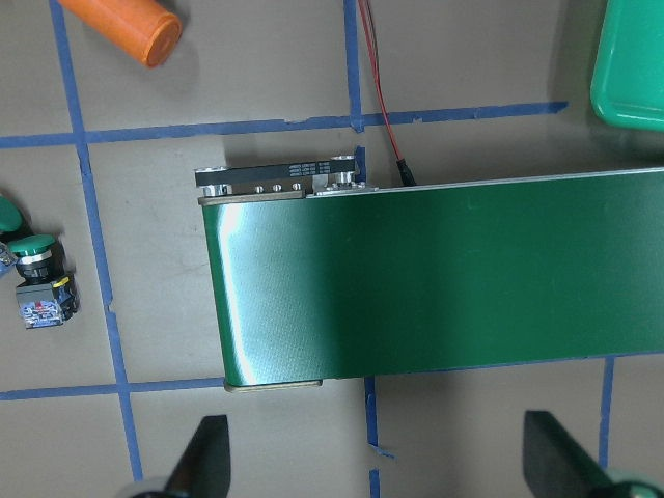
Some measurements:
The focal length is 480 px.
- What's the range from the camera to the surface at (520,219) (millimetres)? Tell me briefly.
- The surface at (520,219) sits 364mm from the camera.
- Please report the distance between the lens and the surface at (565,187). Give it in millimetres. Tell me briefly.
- The surface at (565,187) appears at a camera distance of 360mm.
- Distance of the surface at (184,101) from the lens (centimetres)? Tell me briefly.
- In camera coordinates, the surface at (184,101) has a depth of 40.8cm.
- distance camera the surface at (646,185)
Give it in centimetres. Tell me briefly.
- Seen from the camera, the surface at (646,185) lies at a depth of 36.3cm.
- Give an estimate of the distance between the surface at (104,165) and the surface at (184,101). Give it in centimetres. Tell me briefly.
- Straight-line distance, the surface at (104,165) to the surface at (184,101): 9.0cm.
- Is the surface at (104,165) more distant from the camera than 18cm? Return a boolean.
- true
